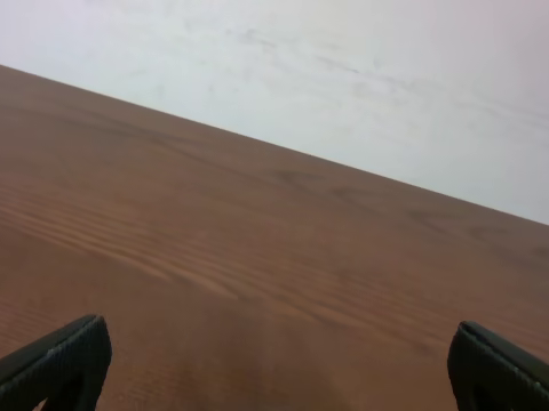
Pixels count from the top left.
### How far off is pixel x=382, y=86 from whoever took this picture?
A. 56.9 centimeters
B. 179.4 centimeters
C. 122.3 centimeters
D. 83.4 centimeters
A. 56.9 centimeters

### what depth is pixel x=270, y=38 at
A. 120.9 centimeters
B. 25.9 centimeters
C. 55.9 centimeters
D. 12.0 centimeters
C. 55.9 centimeters

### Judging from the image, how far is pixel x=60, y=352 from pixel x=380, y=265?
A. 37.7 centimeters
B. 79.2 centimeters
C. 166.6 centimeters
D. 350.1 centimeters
A. 37.7 centimeters

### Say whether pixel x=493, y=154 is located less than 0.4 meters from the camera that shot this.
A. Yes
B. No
B. No

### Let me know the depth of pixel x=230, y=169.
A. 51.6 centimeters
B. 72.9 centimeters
A. 51.6 centimeters

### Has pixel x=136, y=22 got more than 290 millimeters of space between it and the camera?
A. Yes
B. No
A. Yes

